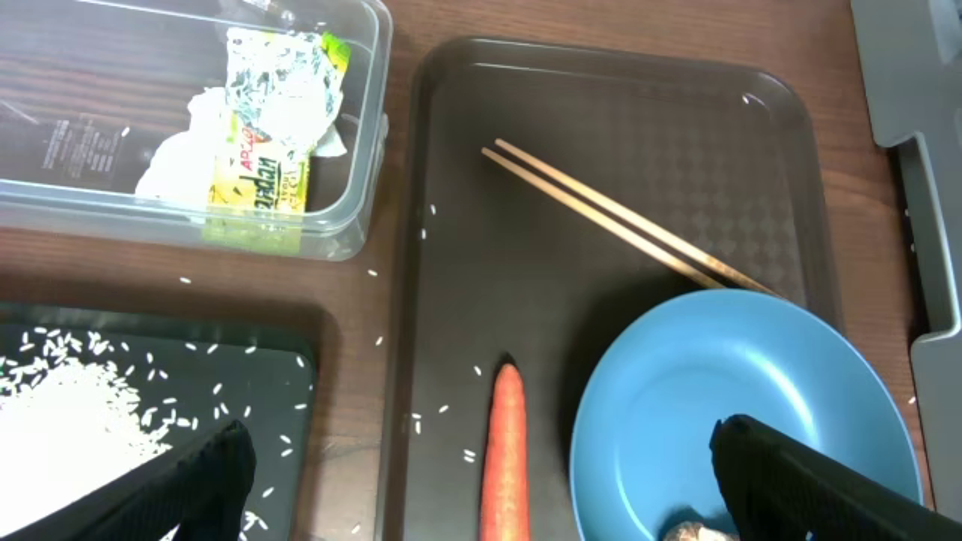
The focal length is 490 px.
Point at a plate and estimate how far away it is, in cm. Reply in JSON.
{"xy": [726, 353], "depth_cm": 31.4}
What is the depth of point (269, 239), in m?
0.257
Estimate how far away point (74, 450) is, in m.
0.267
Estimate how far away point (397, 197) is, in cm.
32.6
